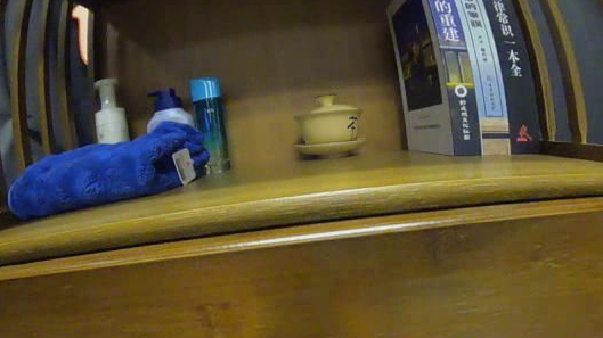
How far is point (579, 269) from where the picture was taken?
13.6 cm

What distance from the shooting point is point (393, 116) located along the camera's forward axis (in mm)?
567

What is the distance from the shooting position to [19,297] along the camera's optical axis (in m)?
0.130

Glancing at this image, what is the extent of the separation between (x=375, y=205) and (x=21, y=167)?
38.2cm

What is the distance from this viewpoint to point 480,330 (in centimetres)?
13.4

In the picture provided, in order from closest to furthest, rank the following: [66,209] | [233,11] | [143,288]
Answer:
[143,288] → [66,209] → [233,11]

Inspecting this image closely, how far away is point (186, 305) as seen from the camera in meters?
0.130

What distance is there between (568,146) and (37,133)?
22.72 inches

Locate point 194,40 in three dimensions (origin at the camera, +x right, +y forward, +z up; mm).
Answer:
(-166, 557, 248)

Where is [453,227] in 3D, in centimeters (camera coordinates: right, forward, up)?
(5.8, 13.3, -2.3)

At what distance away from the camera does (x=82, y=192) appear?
11.38 inches

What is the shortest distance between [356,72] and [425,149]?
7.88 inches

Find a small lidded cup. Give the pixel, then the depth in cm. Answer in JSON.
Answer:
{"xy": [328, 123], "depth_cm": 46.4}

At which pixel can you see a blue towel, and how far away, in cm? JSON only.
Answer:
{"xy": [105, 171], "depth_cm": 29.4}

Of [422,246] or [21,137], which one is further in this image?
[21,137]

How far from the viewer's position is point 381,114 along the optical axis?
56.8 cm

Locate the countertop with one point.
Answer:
(293,199)

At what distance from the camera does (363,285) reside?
0.131 metres

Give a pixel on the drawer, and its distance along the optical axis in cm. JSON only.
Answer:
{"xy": [304, 307], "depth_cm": 13.1}

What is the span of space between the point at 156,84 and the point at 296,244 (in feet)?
1.703

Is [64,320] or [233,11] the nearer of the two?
[64,320]
